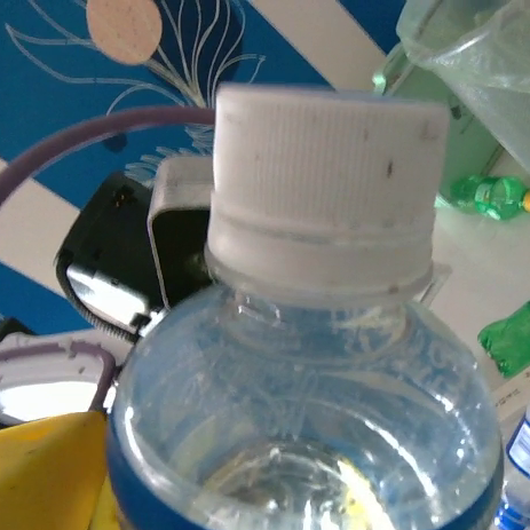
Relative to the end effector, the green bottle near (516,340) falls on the right.
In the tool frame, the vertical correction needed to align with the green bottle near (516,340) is 19 cm down.
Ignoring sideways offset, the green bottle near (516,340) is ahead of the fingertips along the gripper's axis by 31 cm.
